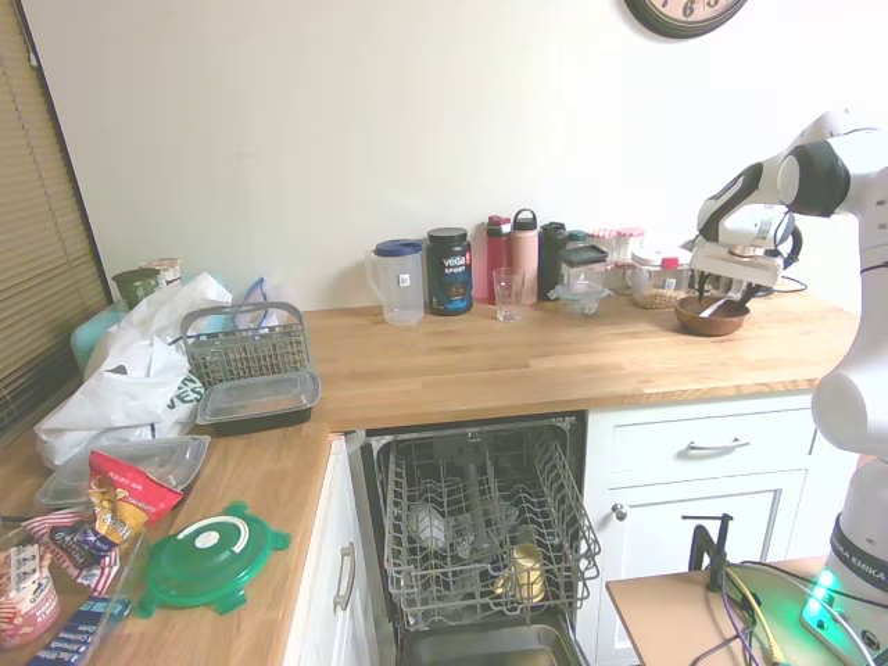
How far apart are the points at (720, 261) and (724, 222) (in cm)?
22.1
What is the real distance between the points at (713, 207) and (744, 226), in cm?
7.6
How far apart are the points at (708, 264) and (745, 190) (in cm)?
35.0
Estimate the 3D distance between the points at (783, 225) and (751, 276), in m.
0.209
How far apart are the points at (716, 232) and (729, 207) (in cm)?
9.4
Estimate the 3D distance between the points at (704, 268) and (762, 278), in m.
0.125
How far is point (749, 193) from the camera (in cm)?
98.6
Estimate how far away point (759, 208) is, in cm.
111.7
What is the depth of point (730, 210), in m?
1.052
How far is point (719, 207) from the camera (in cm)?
108.5
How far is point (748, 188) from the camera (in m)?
0.983
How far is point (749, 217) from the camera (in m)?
1.114
